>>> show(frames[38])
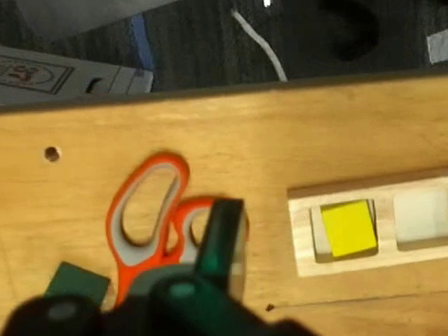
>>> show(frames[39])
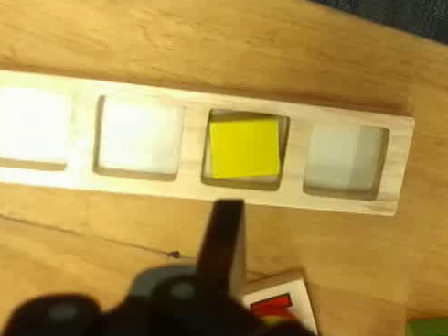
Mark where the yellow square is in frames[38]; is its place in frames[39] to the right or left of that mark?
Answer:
Left.
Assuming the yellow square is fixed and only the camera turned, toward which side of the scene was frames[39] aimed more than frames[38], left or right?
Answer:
Right.
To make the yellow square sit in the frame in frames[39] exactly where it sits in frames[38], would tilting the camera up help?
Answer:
Yes.
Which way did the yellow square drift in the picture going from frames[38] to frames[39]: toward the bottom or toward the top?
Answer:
Toward the top.
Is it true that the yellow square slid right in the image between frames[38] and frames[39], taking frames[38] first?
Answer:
No.
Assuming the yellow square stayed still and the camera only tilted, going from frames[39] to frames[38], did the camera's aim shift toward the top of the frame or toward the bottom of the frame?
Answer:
Toward the top of the frame.
